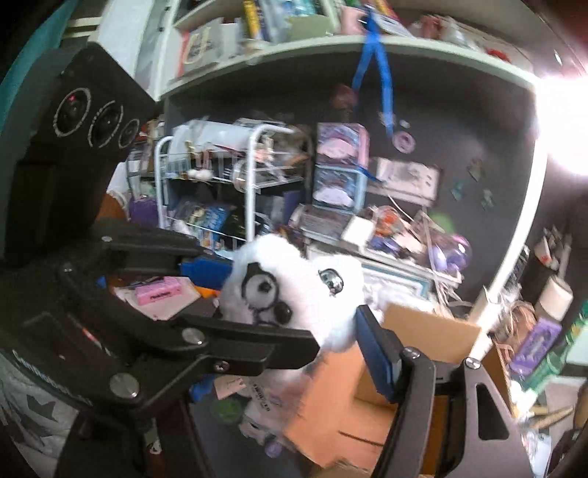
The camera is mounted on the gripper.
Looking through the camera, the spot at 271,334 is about 0.071 metres away.
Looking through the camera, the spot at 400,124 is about 0.430 metres away.
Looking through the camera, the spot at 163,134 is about 0.527 metres away.
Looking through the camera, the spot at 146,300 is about 0.417 metres away.
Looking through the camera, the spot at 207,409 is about 0.246 metres away.
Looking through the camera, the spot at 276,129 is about 0.398 metres away.
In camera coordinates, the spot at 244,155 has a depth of 0.391 metres.
